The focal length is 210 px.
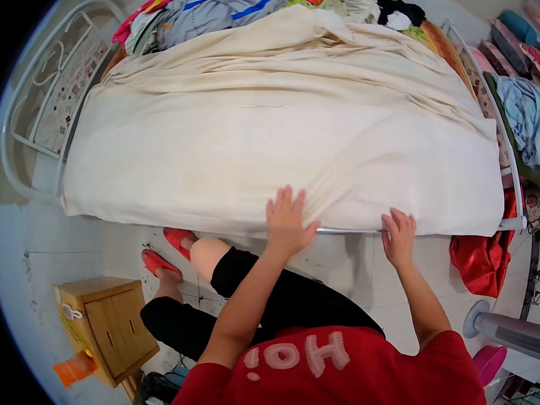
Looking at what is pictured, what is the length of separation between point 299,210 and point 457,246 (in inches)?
37.88

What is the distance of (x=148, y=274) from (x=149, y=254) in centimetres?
16.5

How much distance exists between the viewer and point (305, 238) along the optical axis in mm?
444

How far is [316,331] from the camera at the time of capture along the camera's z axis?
0.917 feet

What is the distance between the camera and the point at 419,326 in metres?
0.310

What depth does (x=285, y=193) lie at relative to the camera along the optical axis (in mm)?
495

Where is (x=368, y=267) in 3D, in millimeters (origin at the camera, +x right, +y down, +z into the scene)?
(438, 301, 832)

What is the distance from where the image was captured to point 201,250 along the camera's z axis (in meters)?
0.474

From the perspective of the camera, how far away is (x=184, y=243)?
2.808ft

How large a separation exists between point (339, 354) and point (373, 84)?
673 mm

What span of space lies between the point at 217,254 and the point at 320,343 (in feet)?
0.977

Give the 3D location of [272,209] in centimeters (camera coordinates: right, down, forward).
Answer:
(0.6, 1.7, 48.8)

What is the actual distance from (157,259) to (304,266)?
2.267ft

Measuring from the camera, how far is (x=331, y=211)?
1.598 ft

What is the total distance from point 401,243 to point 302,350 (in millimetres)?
347

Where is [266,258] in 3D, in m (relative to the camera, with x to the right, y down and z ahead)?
(-0.009, 0.116, 0.419)

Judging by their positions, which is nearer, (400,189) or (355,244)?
(400,189)

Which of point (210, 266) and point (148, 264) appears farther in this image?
point (148, 264)

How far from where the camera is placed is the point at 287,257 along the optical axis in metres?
0.416

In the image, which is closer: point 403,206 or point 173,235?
point 403,206

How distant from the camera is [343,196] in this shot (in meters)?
0.481
